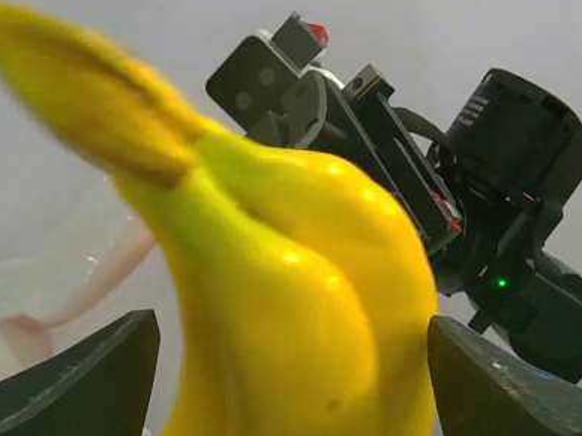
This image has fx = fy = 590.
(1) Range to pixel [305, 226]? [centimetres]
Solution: Looks like 13.5 cm.
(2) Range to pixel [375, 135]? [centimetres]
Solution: Looks like 27.2 cm.
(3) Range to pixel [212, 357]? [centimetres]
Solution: Looks like 13.6 cm.
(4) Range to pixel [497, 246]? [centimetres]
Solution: Looks like 32.0 cm.
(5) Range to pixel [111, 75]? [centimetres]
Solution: Looks like 12.3 cm.
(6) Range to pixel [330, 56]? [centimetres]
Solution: Looks like 63.7 cm.
